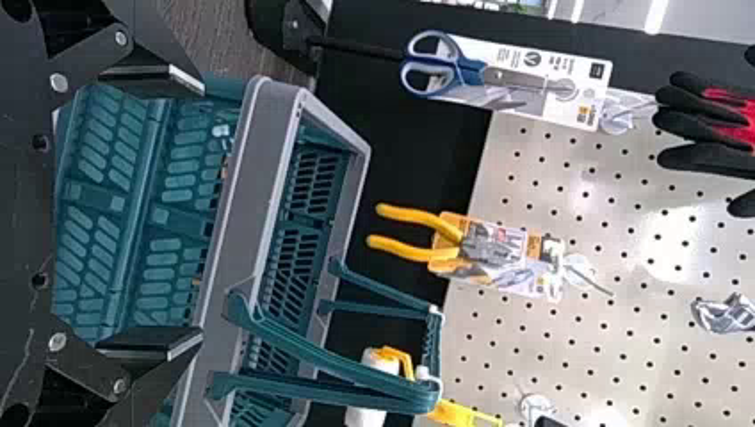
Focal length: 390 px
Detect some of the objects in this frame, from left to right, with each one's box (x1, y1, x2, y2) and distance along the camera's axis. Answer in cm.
1. teal plastic shopping basket: [53, 78, 442, 427]; 22.9 cm
2. blue handled scissors: [401, 30, 573, 98]; 39.7 cm
3. red black glove: [654, 71, 755, 217]; 32.9 cm

